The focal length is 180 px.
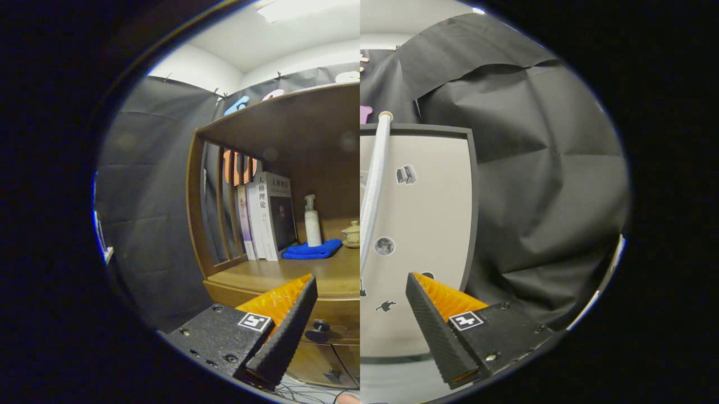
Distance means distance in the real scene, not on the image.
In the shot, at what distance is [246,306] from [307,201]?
19.59 inches

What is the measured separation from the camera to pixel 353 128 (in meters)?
0.425

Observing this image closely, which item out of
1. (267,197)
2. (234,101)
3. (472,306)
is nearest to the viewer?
(472,306)

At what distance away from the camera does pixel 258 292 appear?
23.1cm

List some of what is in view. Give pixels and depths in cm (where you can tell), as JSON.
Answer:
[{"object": "white pump bottle", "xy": [312, 221], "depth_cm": 53.0}, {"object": "wooden cabinet", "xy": [323, 365]}, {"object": "countertop", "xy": [269, 275], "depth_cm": 31.7}, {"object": "lid", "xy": [354, 228], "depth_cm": 51.2}, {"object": "white ribbed hose", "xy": [375, 186]}, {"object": "small dark knob", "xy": [320, 326]}]

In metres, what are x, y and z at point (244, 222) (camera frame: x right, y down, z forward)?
(-0.327, 0.057, 0.412)

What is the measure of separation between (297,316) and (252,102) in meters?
1.470

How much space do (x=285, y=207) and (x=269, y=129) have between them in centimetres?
27.1

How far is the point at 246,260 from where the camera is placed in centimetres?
40.4

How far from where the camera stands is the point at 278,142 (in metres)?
0.435

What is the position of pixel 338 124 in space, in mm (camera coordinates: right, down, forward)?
(-63, -221, 393)

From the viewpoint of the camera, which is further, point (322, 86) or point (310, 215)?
point (310, 215)

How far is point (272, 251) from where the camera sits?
413 millimetres

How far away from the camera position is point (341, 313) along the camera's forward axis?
0.239 meters

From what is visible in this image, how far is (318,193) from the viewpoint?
0.573 meters

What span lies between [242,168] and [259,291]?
40.4cm

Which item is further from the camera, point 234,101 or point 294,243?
point 234,101

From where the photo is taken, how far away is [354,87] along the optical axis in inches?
9.94
